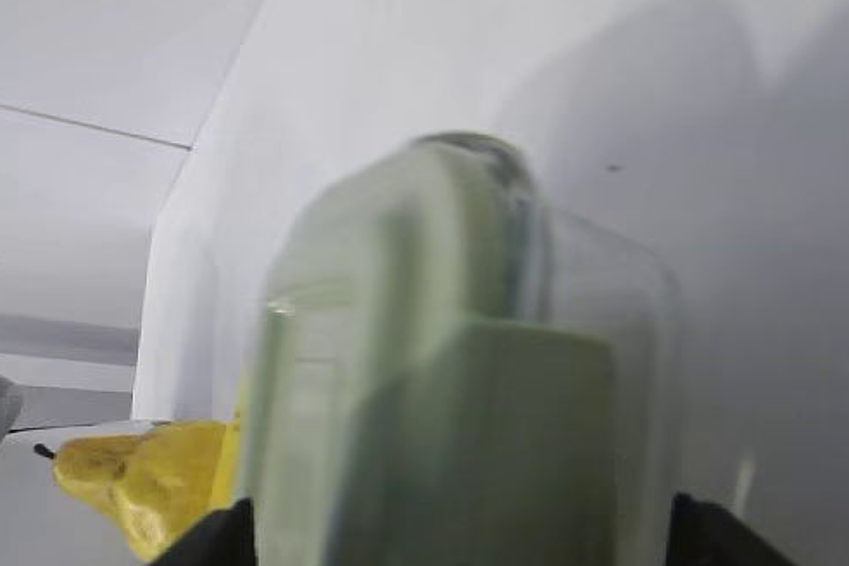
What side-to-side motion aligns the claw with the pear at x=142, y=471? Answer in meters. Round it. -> 0.13 metres to the left
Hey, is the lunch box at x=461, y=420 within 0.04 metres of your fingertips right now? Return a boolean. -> true
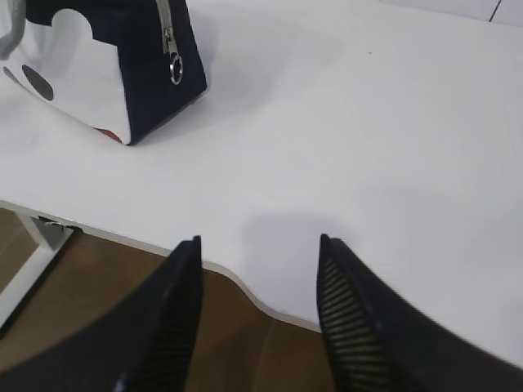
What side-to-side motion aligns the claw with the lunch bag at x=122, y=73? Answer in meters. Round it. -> 0.12 metres to the left
